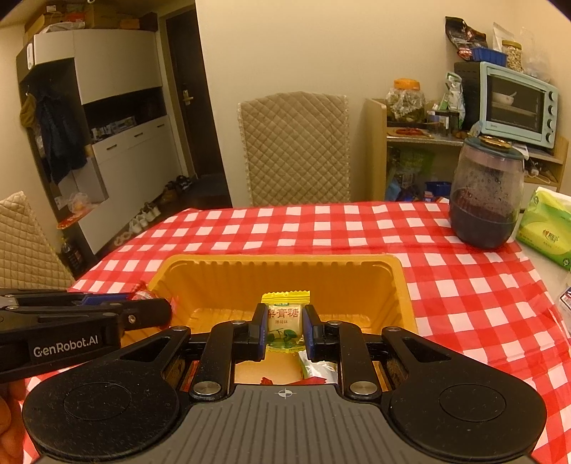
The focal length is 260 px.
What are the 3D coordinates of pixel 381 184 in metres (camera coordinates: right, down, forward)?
(0.346, -0.225, 0.898)

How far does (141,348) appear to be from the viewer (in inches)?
2.91

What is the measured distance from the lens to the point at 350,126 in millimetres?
1108

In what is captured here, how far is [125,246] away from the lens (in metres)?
0.480

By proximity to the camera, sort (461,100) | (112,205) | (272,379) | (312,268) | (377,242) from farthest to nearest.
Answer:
(112,205) → (461,100) → (377,242) → (312,268) → (272,379)

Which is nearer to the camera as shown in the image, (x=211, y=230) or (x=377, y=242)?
(x=377, y=242)

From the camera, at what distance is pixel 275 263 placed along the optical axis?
11.07 inches

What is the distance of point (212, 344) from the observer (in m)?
0.079

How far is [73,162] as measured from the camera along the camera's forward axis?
5.060 ft

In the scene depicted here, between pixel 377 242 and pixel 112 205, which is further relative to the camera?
pixel 112 205

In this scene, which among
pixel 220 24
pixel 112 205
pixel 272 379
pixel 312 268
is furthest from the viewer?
pixel 112 205

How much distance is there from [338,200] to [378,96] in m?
0.523

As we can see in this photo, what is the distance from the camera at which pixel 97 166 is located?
1.710 m

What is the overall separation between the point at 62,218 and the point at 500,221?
8.448 ft

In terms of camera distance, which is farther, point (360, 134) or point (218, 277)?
point (360, 134)

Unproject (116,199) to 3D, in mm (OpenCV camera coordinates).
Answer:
(-1468, -411, 1967)

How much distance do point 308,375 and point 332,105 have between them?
3.132 ft

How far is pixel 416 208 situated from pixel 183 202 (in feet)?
8.277

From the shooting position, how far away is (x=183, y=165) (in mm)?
2921

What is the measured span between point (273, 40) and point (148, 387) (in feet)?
4.267

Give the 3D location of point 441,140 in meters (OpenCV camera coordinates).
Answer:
(0.528, -0.361, 0.738)

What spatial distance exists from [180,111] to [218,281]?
10.071ft

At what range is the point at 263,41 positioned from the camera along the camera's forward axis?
0.937 m
